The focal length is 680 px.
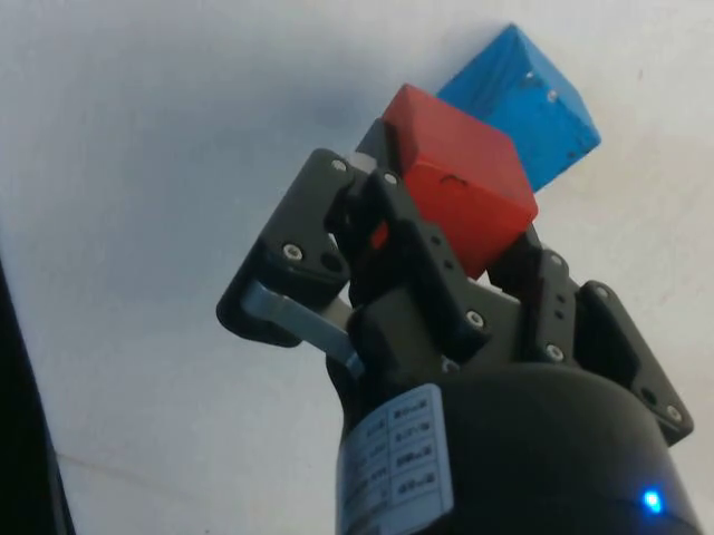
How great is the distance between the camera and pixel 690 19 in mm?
308

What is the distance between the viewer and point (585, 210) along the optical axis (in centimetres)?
37.9

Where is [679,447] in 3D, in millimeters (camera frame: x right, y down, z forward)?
(249, 131, 531)

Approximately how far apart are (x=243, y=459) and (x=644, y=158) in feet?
1.22

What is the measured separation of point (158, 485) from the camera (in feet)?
1.88

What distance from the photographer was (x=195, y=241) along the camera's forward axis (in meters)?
0.40

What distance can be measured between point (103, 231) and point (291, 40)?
0.530 feet

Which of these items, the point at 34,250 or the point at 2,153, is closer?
the point at 2,153

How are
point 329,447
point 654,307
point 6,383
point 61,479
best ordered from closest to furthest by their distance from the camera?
point 654,307 < point 6,383 < point 329,447 < point 61,479

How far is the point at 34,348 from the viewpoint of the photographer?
0.46 meters

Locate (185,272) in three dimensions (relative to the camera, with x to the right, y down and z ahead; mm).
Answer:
(-105, -4, 412)

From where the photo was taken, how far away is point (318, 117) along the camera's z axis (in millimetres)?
342

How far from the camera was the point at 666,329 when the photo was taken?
0.44m

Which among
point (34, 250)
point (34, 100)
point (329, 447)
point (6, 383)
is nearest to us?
point (34, 100)

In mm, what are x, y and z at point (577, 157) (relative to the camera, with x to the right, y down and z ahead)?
(95, -53, 298)

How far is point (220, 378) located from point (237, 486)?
5.52 inches

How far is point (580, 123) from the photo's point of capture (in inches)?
11.30

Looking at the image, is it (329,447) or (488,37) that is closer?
(488,37)

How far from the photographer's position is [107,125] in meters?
0.35

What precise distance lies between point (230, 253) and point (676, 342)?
295mm

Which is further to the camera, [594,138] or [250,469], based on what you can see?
[250,469]

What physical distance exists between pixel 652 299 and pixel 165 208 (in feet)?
0.98

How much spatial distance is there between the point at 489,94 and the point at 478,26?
4.0cm
